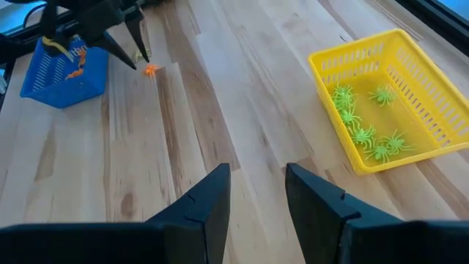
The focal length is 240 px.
jaw tip to the blue basket near <57, 92> distance:
0.411 m
range to the spider near <385, 96> from gripper tips:
0.257 m
measured fingertip distance to the yellow basket near <382, 59>:
0.275 m
